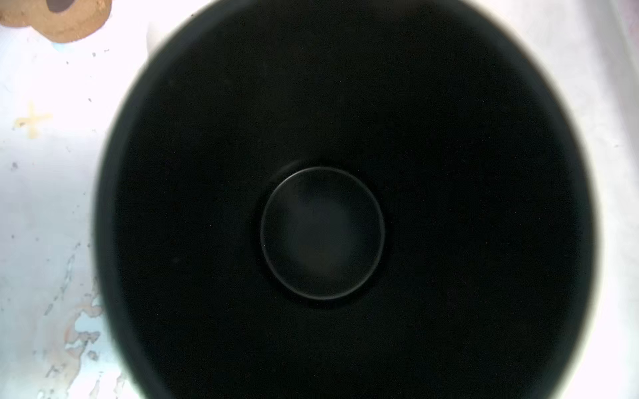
**Question:** Tell me: the point at (293, 374) or the point at (83, 367), which is nearer the camera?
**Answer:** The point at (293, 374).

**Question:** Estimate the distance between the camera and the point at (46, 52).
**Answer:** Approx. 5.6 inches.

**Question:** Estimate the camera's range to the point at (569, 96).
**Answer:** Approx. 5.3 inches.

